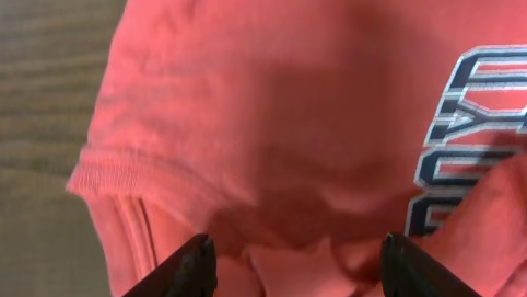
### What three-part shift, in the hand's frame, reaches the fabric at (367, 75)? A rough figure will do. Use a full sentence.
Move the gripper 3 cm right, 2 cm up and 8 cm forward.

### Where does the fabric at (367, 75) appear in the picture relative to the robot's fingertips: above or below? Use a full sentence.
The fabric at (367, 75) appears above the robot's fingertips in the picture.

